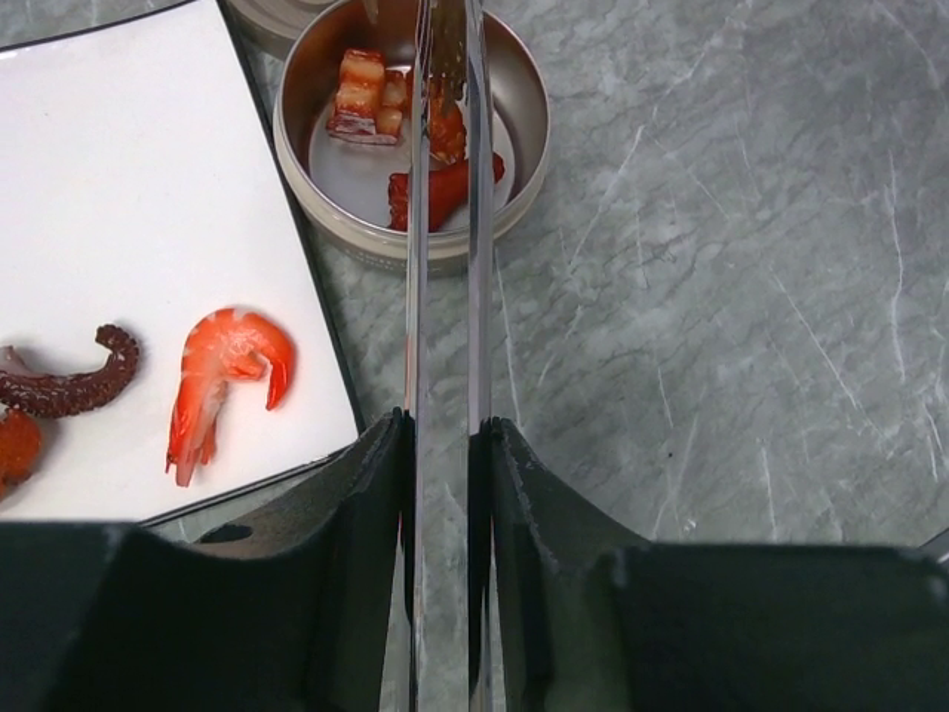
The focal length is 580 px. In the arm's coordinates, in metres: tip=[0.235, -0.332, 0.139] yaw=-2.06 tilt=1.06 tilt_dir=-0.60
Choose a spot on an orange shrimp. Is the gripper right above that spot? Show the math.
Orange shrimp: at (226, 347)
Where the gripper would land: (412, 441)
Offset right in the image: about -0.081 m
Offset up in the image: about 0.036 m
Image right, in the arm's axes = (cos(yaw), sin(yaw)) = (cos(-2.06), sin(-2.06)) = (-0.470, -0.883)
Image up, in the arm's axes = (-sin(yaw), cos(yaw)) = (0.883, -0.470)
Move = offset right * image right + offset up * image up = -0.081 * (-0.470, -0.883) + 0.036 * (0.883, -0.470) = (0.070, 0.055) m
New position = tip + move = (0.235, -0.332) + (0.070, 0.055) = (0.305, -0.277) m
Length of the move = sqrt(0.070^2 + 0.055^2) = 0.089 m
Lined up (within 0.02 m)? 0.089 >= 0.02, so no
